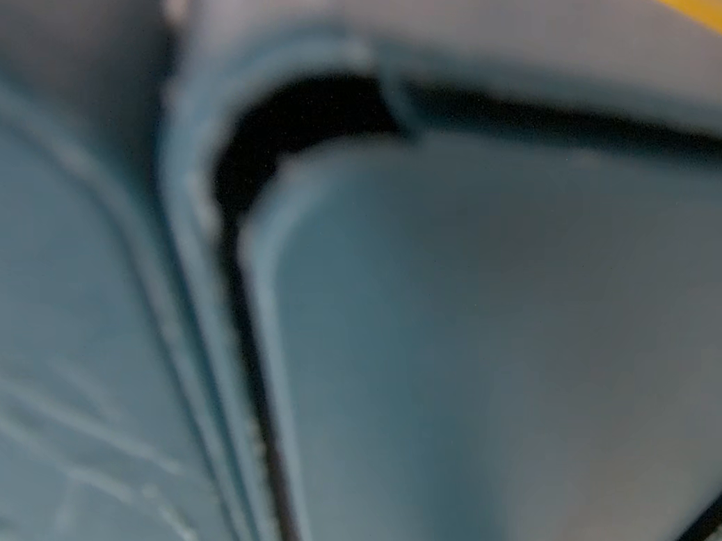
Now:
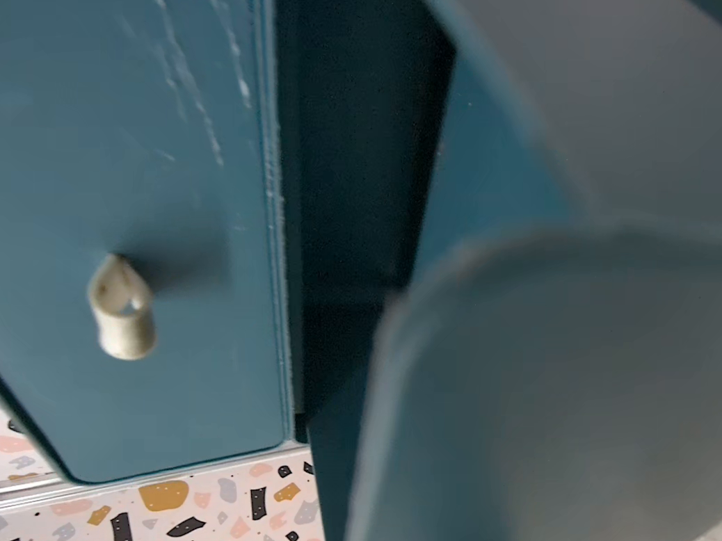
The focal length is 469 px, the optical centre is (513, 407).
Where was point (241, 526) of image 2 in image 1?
out of view
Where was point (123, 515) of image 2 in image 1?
out of view
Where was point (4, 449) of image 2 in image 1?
out of view
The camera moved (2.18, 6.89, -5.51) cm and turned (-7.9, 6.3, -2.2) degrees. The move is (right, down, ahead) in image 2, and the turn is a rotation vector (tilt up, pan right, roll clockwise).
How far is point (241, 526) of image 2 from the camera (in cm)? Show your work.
In image 1: out of view, so can't triangulate
Estimated depth: about 77.6 cm
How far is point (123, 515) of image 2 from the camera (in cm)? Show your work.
In image 1: out of view, so can't triangulate
Estimated depth: about 72.5 cm
